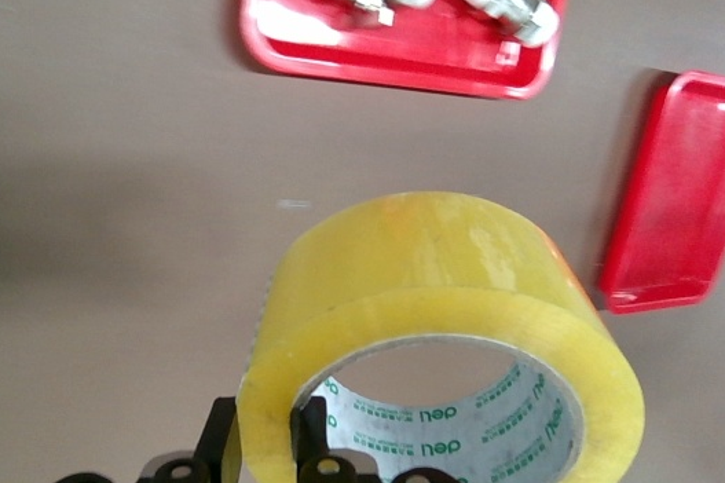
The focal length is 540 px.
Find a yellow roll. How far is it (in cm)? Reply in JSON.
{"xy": [413, 267], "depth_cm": 13.4}
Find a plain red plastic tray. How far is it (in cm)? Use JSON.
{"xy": [678, 212], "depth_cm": 74.3}
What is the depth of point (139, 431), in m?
0.500
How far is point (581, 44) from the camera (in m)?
0.592
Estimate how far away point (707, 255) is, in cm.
79.3
